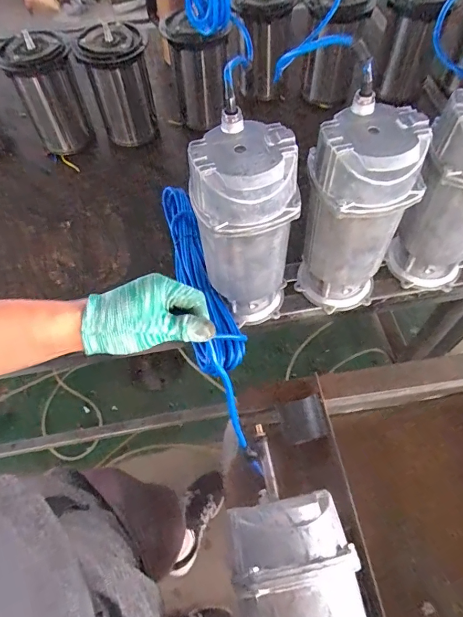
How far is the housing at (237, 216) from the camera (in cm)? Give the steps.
Endpoints: (237, 107), (249, 325)
Physical span ≈ 30.6 cm
Span in the image = √((249 − 237)² + (325 − 107)²) = 218 px
Focal length ≈ 410 px
Distance = focal length × physical span ÷ span in the image = 410 × 30.6 ÷ 218 = 57.6 cm
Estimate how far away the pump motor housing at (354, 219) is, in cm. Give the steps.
Endpoints: (378, 103), (357, 307)
Physical span ≈ 29.4 cm
Span in the image = √((378 − 357)² + (307 − 103)²) = 205 px
Distance = focal length × physical span ÷ span in the image = 410 × 29.4 ÷ 205 = 58.8 cm
